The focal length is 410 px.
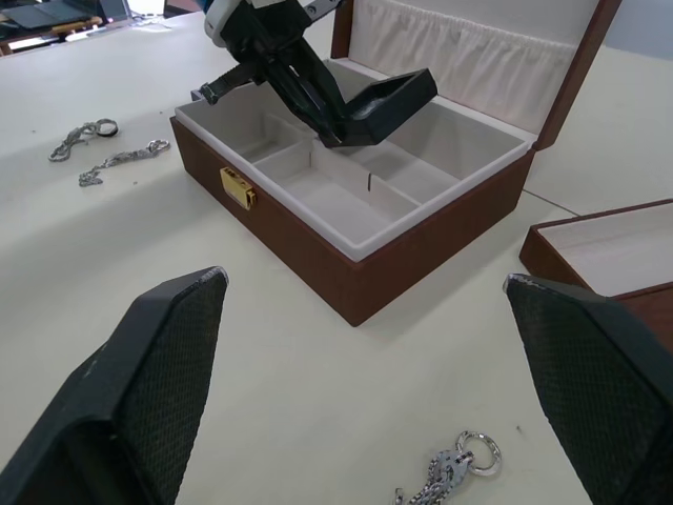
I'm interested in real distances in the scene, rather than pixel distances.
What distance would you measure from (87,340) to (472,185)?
0.25 meters

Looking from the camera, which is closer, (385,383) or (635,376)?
(635,376)

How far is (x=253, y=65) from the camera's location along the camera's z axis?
286 millimetres

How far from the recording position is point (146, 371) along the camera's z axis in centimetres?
6.1

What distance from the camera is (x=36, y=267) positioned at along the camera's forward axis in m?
0.28

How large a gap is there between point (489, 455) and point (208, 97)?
11.65 inches

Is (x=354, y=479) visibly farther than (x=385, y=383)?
No

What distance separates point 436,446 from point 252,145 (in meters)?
0.29

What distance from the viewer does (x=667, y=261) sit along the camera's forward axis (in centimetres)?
25.2

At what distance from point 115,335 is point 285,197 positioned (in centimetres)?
17.7

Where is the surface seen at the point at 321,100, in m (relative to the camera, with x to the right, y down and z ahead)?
(-0.010, -0.107, 0.294)

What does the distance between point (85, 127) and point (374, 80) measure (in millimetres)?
284

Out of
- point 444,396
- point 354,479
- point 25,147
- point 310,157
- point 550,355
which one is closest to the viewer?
point 550,355

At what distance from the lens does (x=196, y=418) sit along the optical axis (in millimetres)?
81

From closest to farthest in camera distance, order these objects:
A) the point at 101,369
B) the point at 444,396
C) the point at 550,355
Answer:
1. the point at 101,369
2. the point at 550,355
3. the point at 444,396

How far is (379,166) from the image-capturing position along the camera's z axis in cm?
34.1

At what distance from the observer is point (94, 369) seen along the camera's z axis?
6.0 cm

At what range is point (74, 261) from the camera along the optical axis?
0.933 ft

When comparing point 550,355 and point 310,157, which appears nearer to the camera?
point 550,355

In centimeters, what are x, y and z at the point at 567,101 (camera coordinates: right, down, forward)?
(15.3, -9.8, 26.8)

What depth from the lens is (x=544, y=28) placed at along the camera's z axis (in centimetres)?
27.1

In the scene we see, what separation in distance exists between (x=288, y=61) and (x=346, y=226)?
121 millimetres

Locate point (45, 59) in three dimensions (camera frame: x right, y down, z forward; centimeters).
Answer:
(-40.6, -26.6, 56.9)
